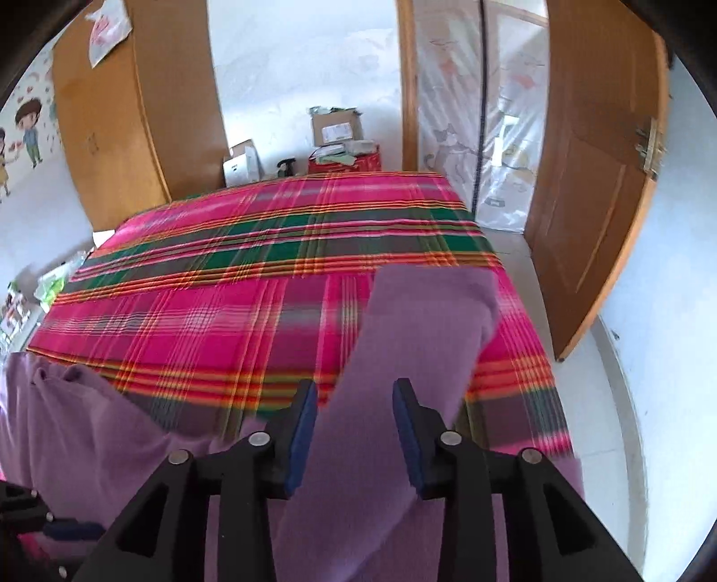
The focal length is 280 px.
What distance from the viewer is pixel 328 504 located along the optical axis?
0.11 metres

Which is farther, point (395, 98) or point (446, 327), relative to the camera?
point (395, 98)

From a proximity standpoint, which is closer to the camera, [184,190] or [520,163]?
[184,190]

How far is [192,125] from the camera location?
89.2cm

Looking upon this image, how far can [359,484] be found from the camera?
112 mm

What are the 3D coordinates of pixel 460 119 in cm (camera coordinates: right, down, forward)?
(58.4, -109.2, 117.5)

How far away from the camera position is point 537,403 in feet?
0.49

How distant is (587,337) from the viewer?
0.97 metres

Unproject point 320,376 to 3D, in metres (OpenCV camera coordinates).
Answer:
(-0.024, 0.042, 0.182)

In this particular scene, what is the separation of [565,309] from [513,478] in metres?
1.18

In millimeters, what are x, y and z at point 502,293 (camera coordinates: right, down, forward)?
(131, -19, 223)

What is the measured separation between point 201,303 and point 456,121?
1.60 metres

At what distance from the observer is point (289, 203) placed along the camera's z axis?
0.39 metres

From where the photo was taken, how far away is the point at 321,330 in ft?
0.69

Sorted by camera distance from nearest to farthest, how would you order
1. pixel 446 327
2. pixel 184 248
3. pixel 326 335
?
pixel 446 327 → pixel 326 335 → pixel 184 248

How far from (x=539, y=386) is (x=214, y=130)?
1.61 metres

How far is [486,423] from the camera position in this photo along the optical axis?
0.487ft

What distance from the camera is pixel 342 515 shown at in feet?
0.33

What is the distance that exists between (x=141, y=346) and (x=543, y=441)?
34.3cm

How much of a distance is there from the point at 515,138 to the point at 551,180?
0.35 m

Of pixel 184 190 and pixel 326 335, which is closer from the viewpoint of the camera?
pixel 326 335

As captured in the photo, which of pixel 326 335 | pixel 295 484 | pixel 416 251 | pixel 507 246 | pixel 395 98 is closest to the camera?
pixel 295 484

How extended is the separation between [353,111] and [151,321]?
1.21 metres
